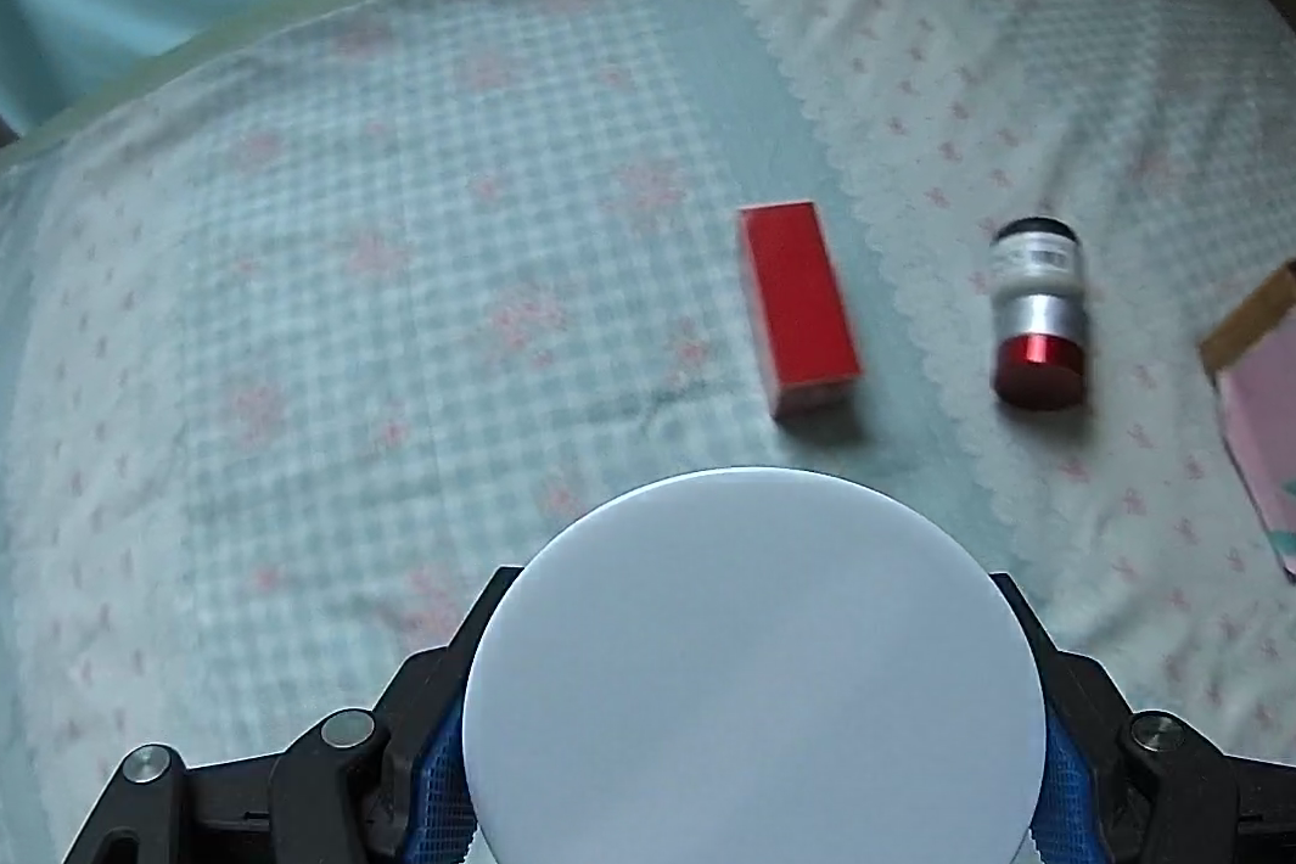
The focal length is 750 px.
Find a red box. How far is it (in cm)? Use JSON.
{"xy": [806, 347], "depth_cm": 35.4}
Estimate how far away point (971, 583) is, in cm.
8.3
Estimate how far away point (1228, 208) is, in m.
0.454
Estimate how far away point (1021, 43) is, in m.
0.504
